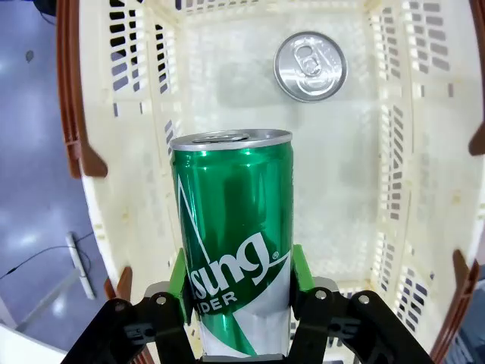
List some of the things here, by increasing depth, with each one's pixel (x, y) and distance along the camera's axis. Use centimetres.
1. silver can: [309, 67]; 17.4 cm
2. white plastic basket: [389, 197]; 27.8 cm

